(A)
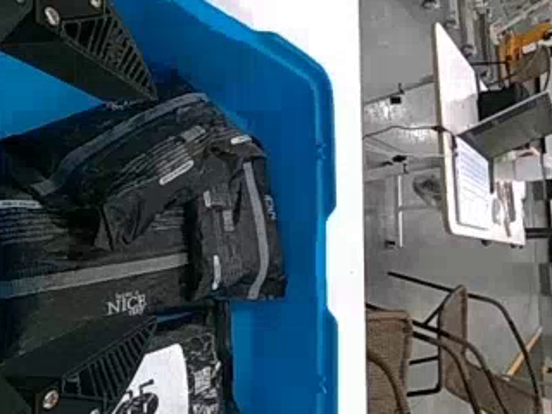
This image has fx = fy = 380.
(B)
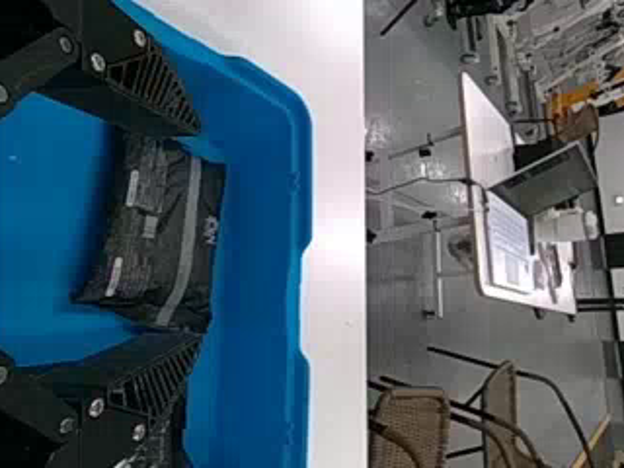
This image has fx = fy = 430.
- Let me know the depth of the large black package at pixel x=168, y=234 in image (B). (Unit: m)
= 0.3
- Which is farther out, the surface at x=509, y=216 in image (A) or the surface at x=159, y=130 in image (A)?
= surface at x=509, y=216 in image (A)
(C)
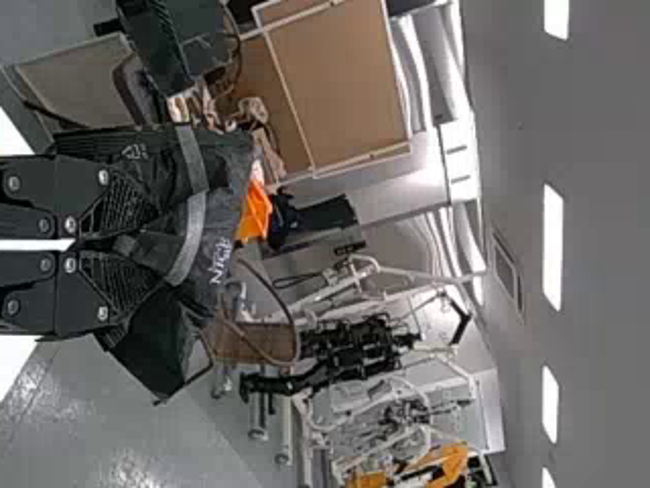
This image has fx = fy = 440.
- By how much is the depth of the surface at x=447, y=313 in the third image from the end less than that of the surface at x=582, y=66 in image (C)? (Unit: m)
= 1.1
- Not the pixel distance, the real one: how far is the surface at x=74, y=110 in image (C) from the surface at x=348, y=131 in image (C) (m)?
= 2.4
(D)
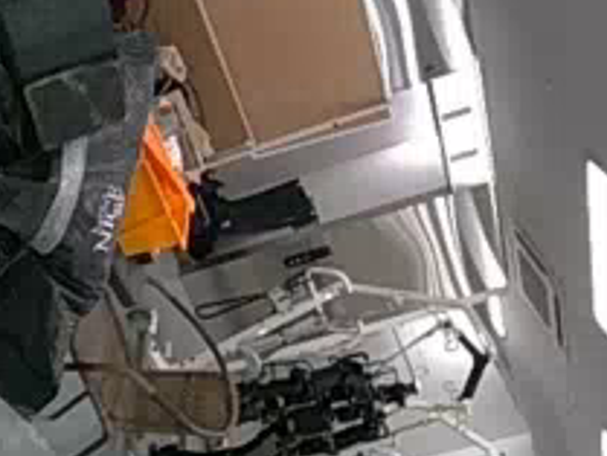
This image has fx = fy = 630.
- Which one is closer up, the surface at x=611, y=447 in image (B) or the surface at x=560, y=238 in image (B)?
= surface at x=560, y=238 in image (B)
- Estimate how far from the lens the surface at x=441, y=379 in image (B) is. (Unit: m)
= 2.2
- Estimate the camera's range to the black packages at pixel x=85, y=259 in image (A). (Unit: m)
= 0.2
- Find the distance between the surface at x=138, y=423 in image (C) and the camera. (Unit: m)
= 2.0
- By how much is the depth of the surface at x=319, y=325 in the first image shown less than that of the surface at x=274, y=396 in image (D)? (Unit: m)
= 2.8
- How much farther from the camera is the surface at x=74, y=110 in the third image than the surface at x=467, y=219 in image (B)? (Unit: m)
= 0.8
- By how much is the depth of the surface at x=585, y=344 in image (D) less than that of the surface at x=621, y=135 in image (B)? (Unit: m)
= 3.7
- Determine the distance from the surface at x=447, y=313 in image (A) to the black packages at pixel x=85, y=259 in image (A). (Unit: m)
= 1.7
